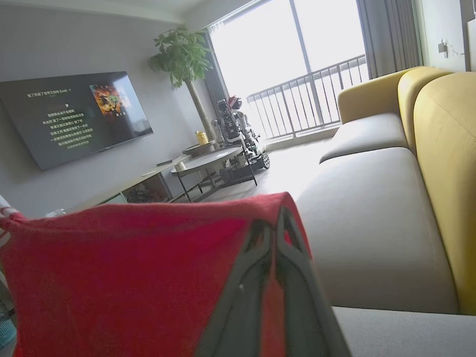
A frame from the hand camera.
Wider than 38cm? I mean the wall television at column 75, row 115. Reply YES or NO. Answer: YES
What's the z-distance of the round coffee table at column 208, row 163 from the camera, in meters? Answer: 2.45m
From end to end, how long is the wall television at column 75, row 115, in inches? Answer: 46in
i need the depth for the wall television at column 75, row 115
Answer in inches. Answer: 91in
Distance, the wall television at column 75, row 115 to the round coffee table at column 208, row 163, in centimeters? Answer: 128cm
